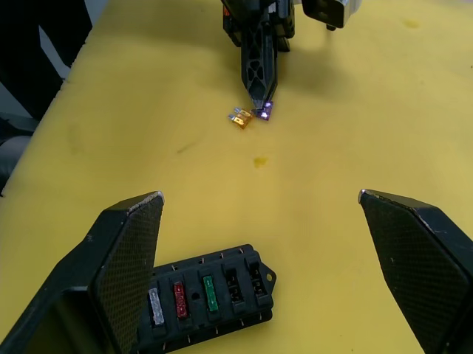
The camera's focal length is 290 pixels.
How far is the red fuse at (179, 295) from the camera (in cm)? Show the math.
Real size ≈ 2.0 cm
Edge pixels: (177, 282), (183, 319)
Apparent size = √((183 − 177)² + (319 − 282)²) = 37 px
Distance = focal length × real size / apparent size = 290 × 2.0 / 37 = 15.7 cm
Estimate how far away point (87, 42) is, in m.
0.270
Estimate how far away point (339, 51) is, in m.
0.307
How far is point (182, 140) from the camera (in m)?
0.236
